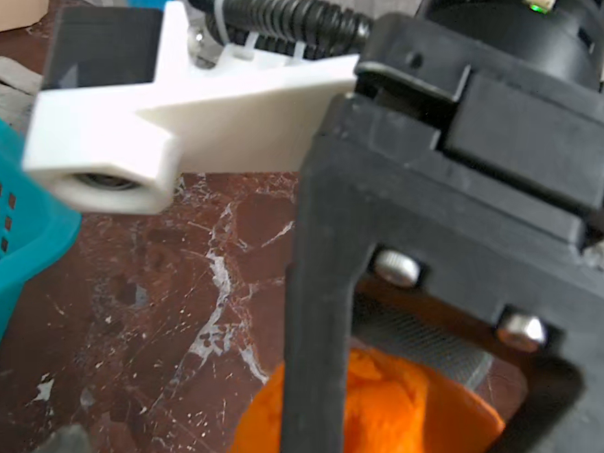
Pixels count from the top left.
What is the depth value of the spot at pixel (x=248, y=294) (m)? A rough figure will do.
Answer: It's 0.36 metres away.
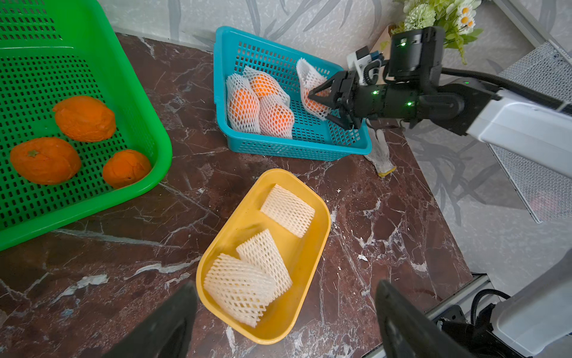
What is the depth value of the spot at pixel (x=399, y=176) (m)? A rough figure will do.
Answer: It's 0.65 metres away.
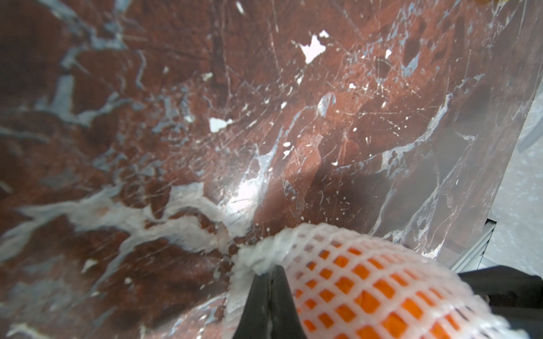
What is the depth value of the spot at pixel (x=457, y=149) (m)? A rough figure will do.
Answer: It's 0.19 metres away.
